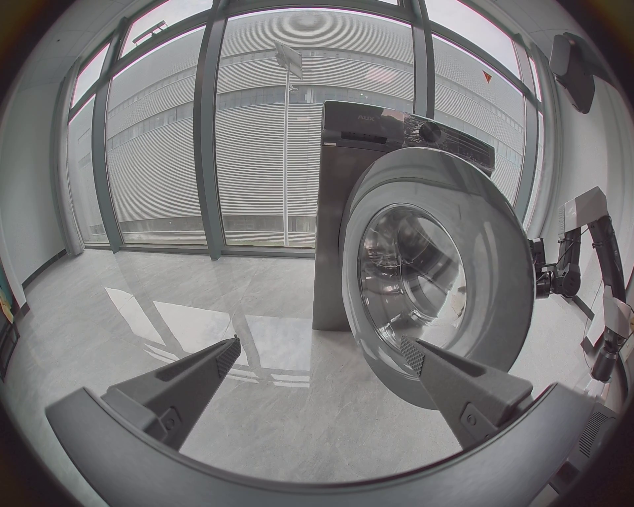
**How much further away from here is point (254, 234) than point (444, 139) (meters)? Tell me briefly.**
0.968 m behind.

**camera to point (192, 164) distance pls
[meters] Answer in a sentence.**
The camera is 1.025 m from point (192, 164).

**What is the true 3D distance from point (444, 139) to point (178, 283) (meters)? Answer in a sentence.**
I get 1.505 m.

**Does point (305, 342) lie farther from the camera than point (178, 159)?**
no

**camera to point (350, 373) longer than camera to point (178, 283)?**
no

